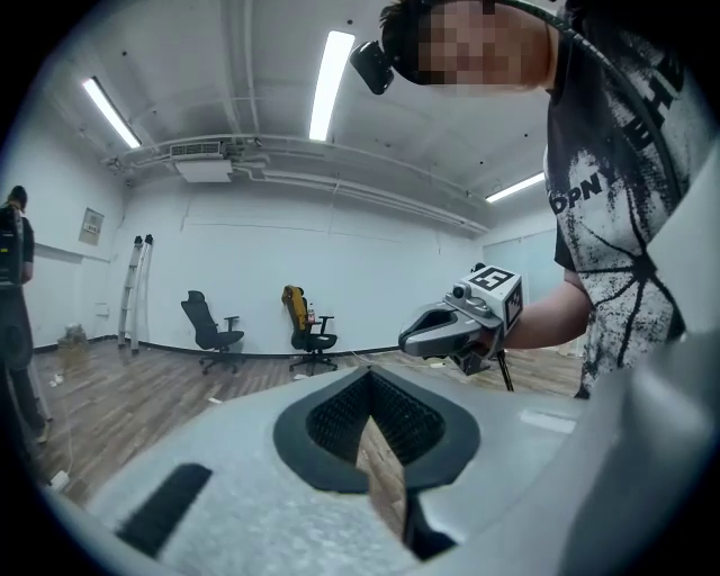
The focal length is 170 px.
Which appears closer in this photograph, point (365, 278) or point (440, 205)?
point (365, 278)

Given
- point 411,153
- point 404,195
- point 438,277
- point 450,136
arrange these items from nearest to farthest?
point 450,136 < point 411,153 < point 404,195 < point 438,277

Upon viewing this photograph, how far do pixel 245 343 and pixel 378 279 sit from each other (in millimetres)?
2568

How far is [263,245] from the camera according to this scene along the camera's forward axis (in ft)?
8.307

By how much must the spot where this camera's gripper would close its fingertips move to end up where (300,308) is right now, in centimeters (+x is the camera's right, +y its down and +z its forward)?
(-91.7, 27.2, 223.5)

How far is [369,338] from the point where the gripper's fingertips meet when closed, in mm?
3118

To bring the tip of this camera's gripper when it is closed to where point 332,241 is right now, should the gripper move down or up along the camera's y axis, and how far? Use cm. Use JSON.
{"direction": "up", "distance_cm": 85.4}

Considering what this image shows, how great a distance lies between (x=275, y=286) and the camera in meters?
2.575

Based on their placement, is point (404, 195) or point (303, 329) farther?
point (404, 195)

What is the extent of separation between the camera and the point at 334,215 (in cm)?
297.4

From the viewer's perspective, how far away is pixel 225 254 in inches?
90.54

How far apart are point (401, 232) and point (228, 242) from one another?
3.231m

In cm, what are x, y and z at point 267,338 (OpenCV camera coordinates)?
(-155.8, 83.5, 245.6)

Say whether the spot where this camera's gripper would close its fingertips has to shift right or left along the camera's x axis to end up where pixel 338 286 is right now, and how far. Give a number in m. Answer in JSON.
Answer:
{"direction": "left", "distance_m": 0.468}

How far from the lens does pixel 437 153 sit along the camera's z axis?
258.1 centimetres

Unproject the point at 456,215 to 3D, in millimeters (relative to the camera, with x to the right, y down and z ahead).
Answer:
(2226, -1721, 3679)

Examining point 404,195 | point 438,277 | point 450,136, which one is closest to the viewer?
point 450,136

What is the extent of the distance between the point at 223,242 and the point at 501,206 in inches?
225.35

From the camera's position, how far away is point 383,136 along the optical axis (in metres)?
2.348

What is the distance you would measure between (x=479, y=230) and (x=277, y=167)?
4.783 meters

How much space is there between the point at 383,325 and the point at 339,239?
1.820 meters

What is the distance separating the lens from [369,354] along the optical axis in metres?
2.850

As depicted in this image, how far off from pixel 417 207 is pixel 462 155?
141.2cm

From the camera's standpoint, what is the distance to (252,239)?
246.5 cm

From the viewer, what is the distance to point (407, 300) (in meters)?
3.457

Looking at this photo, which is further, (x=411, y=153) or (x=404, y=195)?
(x=404, y=195)

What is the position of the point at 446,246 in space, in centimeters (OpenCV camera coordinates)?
(201.4, -97.0, 392.2)
